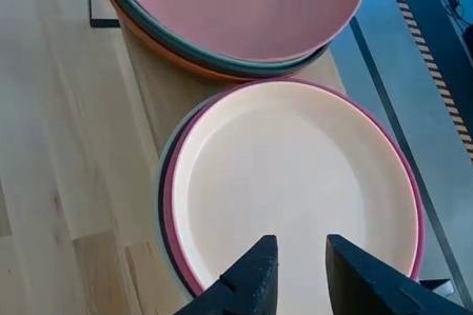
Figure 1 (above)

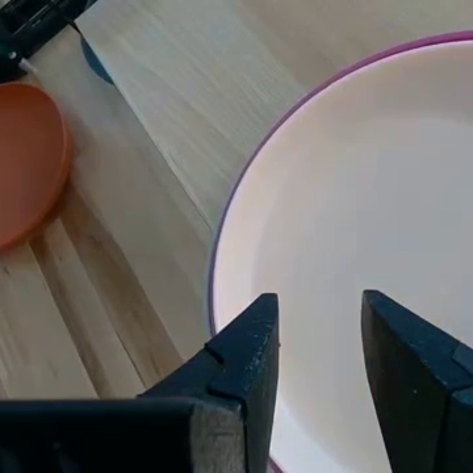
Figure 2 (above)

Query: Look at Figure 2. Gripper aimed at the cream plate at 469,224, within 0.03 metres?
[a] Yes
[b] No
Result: b
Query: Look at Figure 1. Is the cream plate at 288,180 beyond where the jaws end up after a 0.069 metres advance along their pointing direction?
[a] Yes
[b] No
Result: a
